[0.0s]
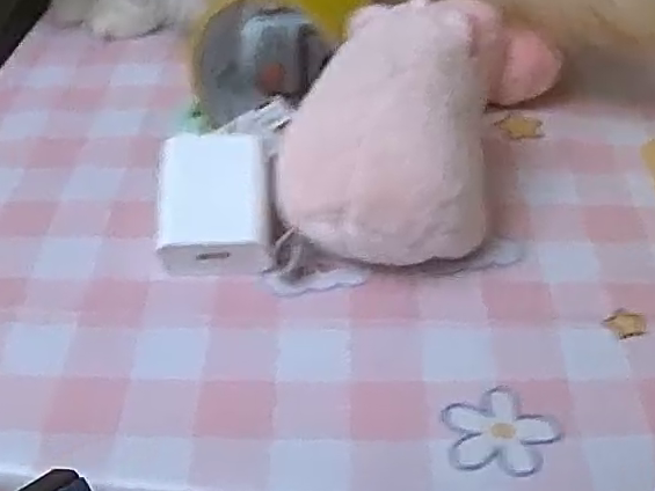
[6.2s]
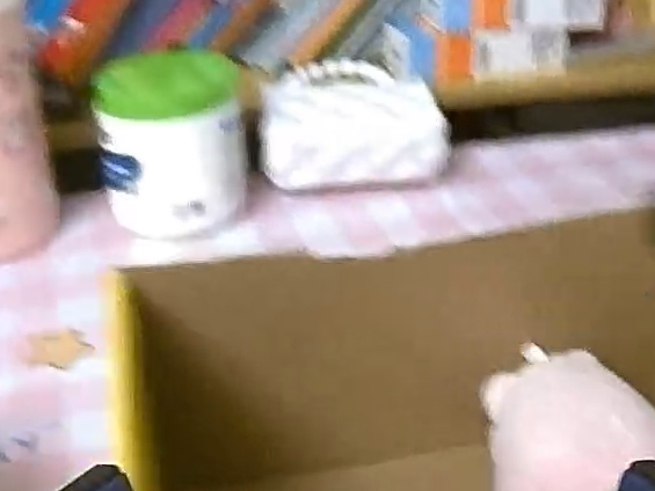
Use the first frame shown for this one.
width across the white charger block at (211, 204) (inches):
1.8
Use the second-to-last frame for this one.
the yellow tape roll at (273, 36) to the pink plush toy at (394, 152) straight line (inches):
4.0
